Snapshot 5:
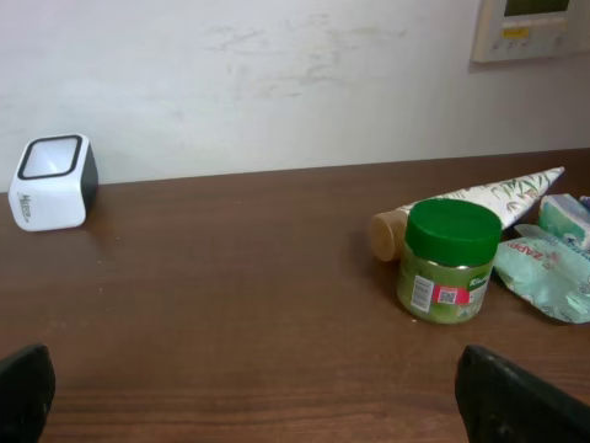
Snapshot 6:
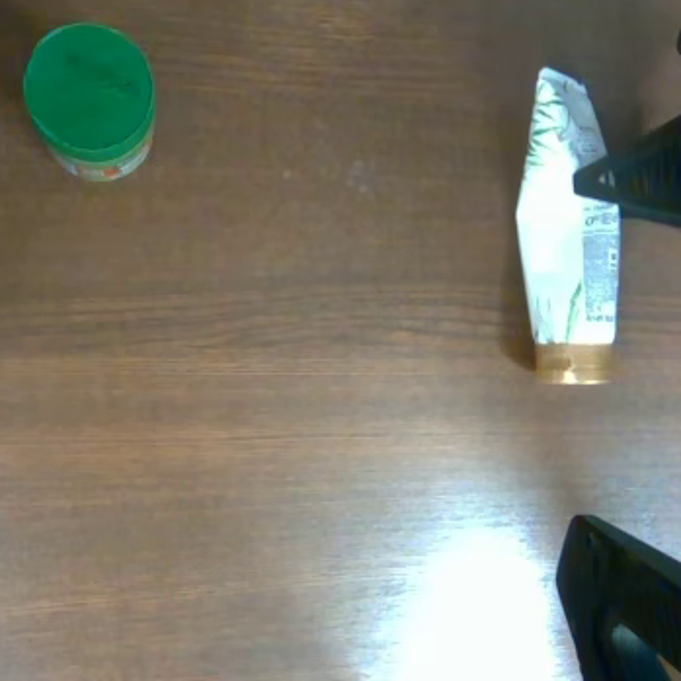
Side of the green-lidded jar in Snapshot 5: right.
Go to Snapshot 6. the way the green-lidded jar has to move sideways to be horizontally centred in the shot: right.
